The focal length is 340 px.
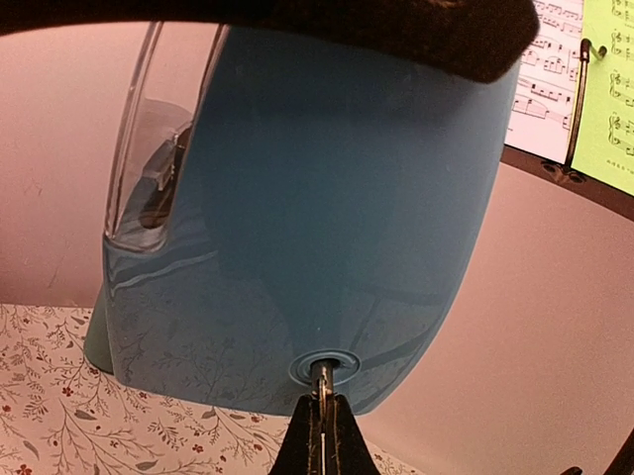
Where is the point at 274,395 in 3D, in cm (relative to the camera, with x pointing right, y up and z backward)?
(-1.4, -5.0, -9.7)

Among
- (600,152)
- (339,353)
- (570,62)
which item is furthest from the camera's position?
(570,62)

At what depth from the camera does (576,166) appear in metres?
0.13

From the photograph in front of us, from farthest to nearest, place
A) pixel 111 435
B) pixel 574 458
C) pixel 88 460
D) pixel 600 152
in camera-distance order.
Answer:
pixel 574 458, pixel 111 435, pixel 88 460, pixel 600 152

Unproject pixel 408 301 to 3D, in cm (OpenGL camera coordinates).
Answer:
(2.2, -1.6, -7.8)

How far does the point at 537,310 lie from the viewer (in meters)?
0.54

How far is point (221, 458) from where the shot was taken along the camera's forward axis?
1.317 ft

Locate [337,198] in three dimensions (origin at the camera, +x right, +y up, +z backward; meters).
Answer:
(0.003, 0.007, -0.062)

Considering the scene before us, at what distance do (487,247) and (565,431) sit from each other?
419 mm

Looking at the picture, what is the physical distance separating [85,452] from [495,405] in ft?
2.23

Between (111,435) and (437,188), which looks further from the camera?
(111,435)

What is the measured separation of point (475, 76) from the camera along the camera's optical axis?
0.147 ft

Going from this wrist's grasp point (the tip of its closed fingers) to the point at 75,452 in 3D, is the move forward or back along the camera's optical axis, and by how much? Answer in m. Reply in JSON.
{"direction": "forward", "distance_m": 0.178}

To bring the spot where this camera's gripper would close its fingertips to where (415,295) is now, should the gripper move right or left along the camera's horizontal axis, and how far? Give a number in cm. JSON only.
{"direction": "right", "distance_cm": 2.2}

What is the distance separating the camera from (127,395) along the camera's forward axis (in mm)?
427

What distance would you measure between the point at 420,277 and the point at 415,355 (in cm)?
3.2

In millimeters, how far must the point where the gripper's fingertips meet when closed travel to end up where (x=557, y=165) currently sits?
138

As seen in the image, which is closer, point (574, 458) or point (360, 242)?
point (360, 242)

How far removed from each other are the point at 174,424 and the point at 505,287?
61.9 cm

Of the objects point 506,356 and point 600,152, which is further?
point 506,356

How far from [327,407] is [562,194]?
0.67 m

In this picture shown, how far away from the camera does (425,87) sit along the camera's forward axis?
51 mm

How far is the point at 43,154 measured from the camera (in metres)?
0.46

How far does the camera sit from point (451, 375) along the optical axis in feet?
1.92

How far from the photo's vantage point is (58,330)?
1.523ft

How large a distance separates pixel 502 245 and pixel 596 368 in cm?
32.4

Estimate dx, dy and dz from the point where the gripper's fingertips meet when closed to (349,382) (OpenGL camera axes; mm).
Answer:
(8, 7, -3)
